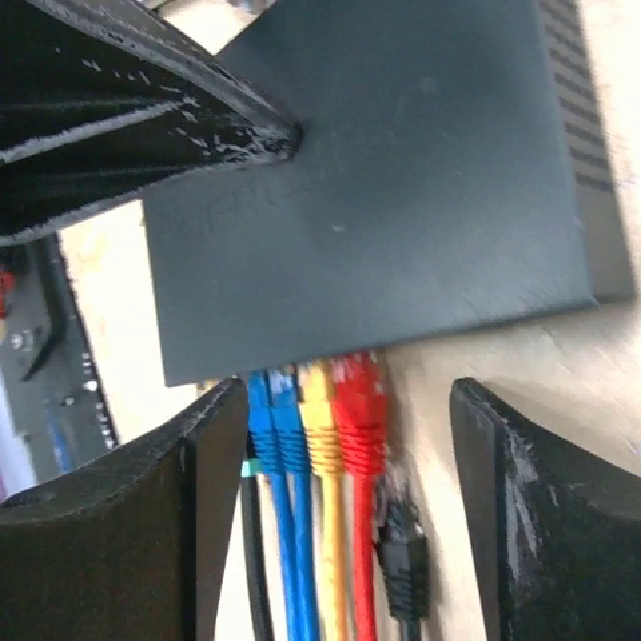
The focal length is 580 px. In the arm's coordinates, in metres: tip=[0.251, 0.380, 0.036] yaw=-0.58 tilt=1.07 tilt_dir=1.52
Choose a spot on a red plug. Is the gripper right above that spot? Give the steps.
Red plug: pixel (358, 387)
Going straight down, the gripper lands at: (389, 425)
Error right in the image ≈ -0.007 m
Error up in the image ≈ 0.009 m
Image right, in the arm's axes = (cos(yaw), sin(yaw)) = (cos(-0.58), sin(-0.58)) = (0.836, -0.548)
Image up, in the arm's axes = (-sin(yaw), cos(yaw)) = (0.548, 0.836)
Move = error right × image right + error up × image up = -0.007 × (0.836, -0.548) + 0.009 × (0.548, 0.836) = (-0.001, 0.011) m
New position = tip + move = (0.251, 0.380) + (-0.001, 0.011) = (0.250, 0.391) m
Distance to move = √((-0.001)² + 0.011²) = 0.011 m
Lined up (within 0.02 m)? 0.011 < 0.02, so yes
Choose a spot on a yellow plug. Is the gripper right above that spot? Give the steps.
Yellow plug: pixel (314, 373)
Going straight down, the gripper lands at: (389, 425)
Error right in the image ≈ -0.020 m
Error up in the image ≈ 0.013 m
Image right, in the arm's axes = (cos(yaw), sin(yaw)) = (cos(-0.58), sin(-0.58)) = (0.836, -0.548)
Image up, in the arm's axes = (-sin(yaw), cos(yaw)) = (0.548, 0.836)
Move = error right × image right + error up × image up = -0.020 × (0.836, -0.548) + 0.013 × (0.548, 0.836) = (-0.010, 0.022) m
New position = tip + move = (0.251, 0.380) + (-0.010, 0.022) = (0.241, 0.402) m
Distance to move = √((-0.010)² + 0.022²) = 0.024 m
Lined up (within 0.02 m)? 0.024 ≥ 0.02, so no
